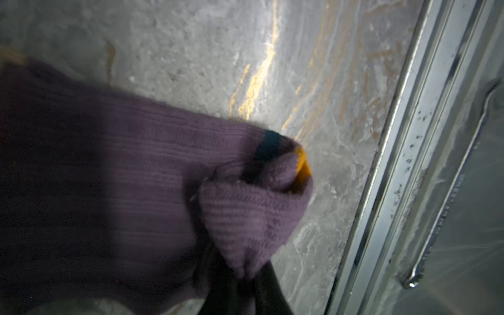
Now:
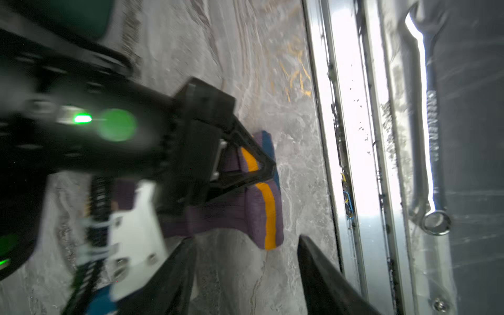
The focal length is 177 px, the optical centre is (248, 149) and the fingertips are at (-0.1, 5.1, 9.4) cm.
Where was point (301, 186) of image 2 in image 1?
[321, 250]
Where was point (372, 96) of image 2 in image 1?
[421, 159]
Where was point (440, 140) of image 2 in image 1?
[447, 216]
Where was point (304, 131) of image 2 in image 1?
[351, 184]
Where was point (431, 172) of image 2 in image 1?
[428, 242]
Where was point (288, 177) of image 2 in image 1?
[312, 240]
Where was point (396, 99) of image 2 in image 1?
[435, 170]
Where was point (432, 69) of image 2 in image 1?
[472, 156]
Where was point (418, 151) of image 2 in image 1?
[425, 223]
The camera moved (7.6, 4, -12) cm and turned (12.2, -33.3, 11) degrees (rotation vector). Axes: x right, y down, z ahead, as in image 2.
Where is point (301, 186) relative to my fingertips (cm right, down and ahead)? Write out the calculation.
In image 1: (321, 250)
Lens distortion: small
With the camera's turn undone = (321, 250) rotated by (-12.2, 33.3, -11) degrees = (623, 380)
Shift in x = 623 - 301 = 322 px
Pixels from centre = 623 - 248 = 375 px
Depth = (focal length * move right - pixels from centre * move ahead) / shift = (177 * 7.6 - 375 * (-12)) / 322 = (1345.2 - (-4500)) / 322 = 5845.2 / 322 = 18.2 cm
Right of the camera ≈ 5.4 cm
Down from the camera ≈ 3.6 cm
Offset = (right, down, depth) - fingertips = (5.4, 3.6, 18.2) - (-0.1, 5.1, 9.4) = (5.5, -1.5, 8.8) cm
Between the fingers? no
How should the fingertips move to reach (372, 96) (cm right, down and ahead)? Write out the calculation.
In image 1: (421, 159)
Lens distortion: small
With the camera's turn undone = (421, 159) rotated by (-12.2, 33.3, -11) degrees = (1080, 128)
Shift in x = 1080 - 372 = 708 px
Pixels from centre = 1080 - 248 = 832 px
Depth = (focal length * move right - pixels from centre * move ahead) / shift = (177 * 7.6 - 832 * (-12)) / 708 = (1345.2 - (-9984)) / 708 = 11329.2 / 708 = 16.0 cm
Right of the camera ≈ 11.3 cm
Down from the camera ≈ -4.5 cm
Offset = (right, down, depth) - fingertips = (11.3, -4.5, 16.0) - (-0.1, 5.1, 9.4) = (11.4, -9.6, 6.6) cm
Between the fingers? no
